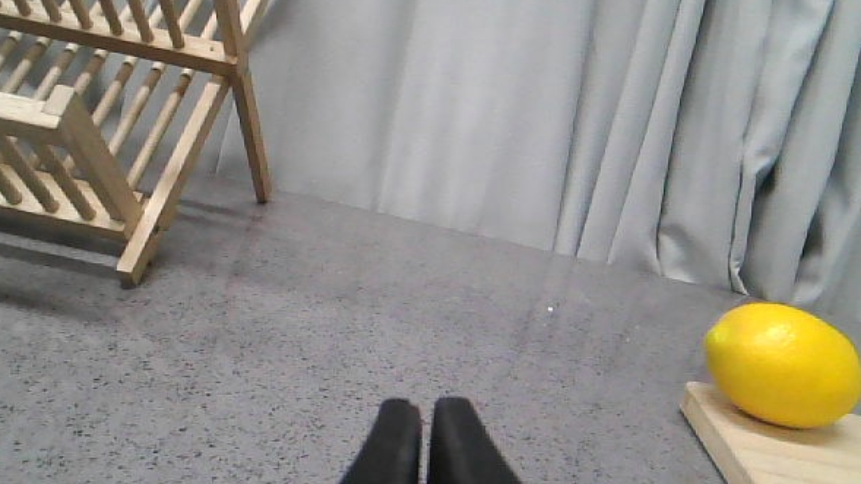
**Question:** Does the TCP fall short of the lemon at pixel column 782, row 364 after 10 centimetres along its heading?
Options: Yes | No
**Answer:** Yes

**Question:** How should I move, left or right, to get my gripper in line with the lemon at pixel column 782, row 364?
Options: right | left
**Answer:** right

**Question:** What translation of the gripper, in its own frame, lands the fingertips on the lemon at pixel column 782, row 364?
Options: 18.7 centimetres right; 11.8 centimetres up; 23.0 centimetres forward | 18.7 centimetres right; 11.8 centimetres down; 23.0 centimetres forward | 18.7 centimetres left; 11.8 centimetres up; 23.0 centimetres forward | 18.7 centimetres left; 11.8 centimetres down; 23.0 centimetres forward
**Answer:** 18.7 centimetres right; 11.8 centimetres down; 23.0 centimetres forward

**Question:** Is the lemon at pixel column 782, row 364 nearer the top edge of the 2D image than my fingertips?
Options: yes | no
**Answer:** yes

